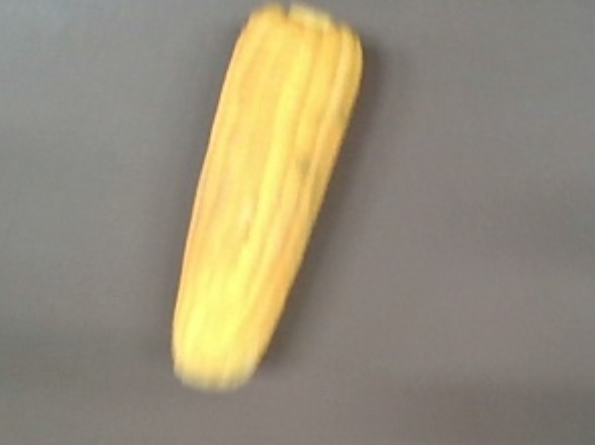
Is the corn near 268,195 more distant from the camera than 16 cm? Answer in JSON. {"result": true}
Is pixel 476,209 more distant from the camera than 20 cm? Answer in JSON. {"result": true}
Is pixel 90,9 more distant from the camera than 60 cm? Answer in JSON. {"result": false}
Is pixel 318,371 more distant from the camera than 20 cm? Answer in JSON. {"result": true}
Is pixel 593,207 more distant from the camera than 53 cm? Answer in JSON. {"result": false}
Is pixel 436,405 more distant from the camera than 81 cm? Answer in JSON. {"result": false}
